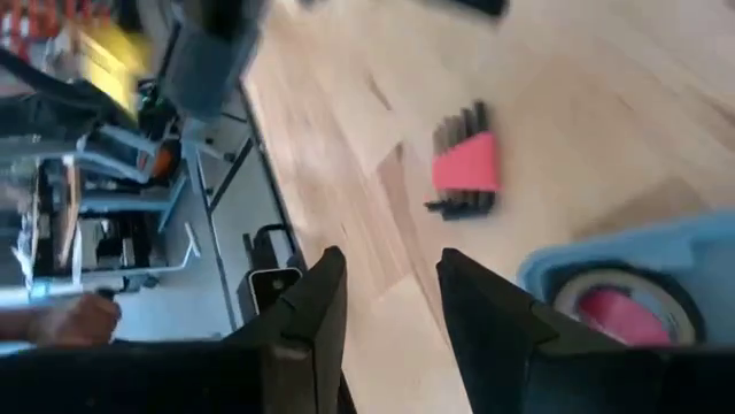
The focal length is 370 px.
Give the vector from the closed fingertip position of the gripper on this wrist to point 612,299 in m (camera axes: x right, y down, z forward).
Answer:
(0.077, 0.014, 0.022)

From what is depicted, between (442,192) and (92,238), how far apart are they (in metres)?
3.26

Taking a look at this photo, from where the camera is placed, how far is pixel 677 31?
13.9 cm

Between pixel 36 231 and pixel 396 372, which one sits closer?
pixel 396 372

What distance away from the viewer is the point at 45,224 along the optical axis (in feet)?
7.97

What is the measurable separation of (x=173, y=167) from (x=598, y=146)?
9.611 feet

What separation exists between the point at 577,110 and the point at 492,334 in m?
0.13

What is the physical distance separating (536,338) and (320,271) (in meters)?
0.05

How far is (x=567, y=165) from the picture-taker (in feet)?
0.54

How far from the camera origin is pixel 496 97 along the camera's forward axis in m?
0.19

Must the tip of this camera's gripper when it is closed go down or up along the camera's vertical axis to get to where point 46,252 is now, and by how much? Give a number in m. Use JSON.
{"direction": "down", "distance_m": 0.274}

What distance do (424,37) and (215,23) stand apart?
5.24 inches

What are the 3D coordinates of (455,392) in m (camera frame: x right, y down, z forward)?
(0.048, 0.099, 0.199)

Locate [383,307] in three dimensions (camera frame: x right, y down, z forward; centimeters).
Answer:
(1.1, 6.4, 24.1)

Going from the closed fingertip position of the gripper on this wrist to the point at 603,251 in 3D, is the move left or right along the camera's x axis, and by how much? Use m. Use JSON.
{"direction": "right", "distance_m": 0.073}

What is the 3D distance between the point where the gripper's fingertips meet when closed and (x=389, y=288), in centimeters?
13.3

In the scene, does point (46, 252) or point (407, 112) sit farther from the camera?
point (46, 252)

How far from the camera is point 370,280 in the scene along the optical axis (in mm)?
251

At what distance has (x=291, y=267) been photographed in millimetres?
302

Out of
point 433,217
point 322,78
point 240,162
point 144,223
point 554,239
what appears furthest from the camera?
point 144,223

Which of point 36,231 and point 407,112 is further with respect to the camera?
point 36,231

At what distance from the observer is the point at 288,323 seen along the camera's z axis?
0.06 meters

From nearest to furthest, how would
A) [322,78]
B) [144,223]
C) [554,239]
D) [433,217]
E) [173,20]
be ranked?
[173,20]
[554,239]
[433,217]
[322,78]
[144,223]

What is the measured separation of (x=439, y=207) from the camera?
8.32 inches

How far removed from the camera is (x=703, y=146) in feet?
0.43

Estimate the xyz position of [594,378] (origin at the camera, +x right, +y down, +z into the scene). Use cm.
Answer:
(3.0, 2.2, 4.8)

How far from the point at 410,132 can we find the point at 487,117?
0.05 metres
